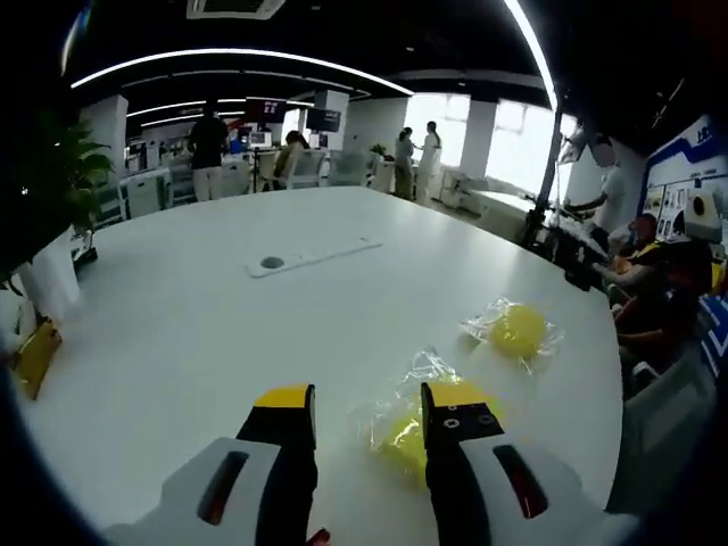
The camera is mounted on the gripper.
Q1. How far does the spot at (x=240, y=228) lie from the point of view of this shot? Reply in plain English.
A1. Close to 51.3 centimetres.

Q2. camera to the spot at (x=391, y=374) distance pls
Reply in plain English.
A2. It's 23.0 centimetres away.

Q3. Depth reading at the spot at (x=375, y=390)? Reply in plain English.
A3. Depth: 21.1 centimetres.

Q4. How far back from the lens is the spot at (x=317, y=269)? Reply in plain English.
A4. Looks like 39.6 centimetres.

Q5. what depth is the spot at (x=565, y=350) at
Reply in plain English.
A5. Close to 27.2 centimetres.

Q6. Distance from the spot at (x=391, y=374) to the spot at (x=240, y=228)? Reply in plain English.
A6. The distance is about 48.5 centimetres.

